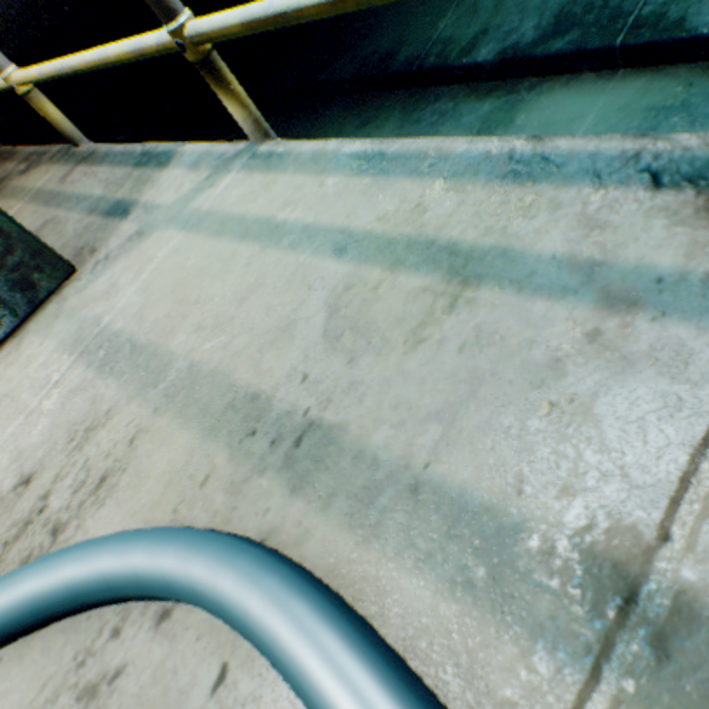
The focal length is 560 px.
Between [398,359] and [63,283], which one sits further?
[63,283]

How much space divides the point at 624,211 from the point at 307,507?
57 cm

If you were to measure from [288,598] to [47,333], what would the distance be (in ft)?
3.87

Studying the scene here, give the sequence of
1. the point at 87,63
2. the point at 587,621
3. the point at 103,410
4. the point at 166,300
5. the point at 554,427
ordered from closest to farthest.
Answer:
the point at 587,621, the point at 554,427, the point at 103,410, the point at 166,300, the point at 87,63

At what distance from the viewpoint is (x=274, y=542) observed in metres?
0.71

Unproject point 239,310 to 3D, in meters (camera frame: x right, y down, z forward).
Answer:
(-0.20, -0.07, 1.09)

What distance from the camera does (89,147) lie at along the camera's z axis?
2332 mm

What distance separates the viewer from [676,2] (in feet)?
8.02

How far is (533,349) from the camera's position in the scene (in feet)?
2.21

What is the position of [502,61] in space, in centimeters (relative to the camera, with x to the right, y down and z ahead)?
(79, -150, 299)

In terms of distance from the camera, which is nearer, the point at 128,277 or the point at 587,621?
the point at 587,621

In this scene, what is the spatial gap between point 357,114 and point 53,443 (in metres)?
3.17

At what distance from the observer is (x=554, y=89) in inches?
110

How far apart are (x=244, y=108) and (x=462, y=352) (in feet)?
3.25

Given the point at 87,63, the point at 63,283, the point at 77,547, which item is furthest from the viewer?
the point at 87,63

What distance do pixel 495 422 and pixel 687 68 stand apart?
251cm

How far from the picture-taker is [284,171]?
134 cm

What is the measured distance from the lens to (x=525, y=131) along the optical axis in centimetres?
271

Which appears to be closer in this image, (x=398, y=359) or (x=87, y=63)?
(x=398, y=359)

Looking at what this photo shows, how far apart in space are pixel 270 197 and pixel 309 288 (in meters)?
0.38

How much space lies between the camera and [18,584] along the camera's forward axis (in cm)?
80

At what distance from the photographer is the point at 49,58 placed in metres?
7.60

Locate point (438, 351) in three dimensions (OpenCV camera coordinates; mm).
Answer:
(118, -2, 758)
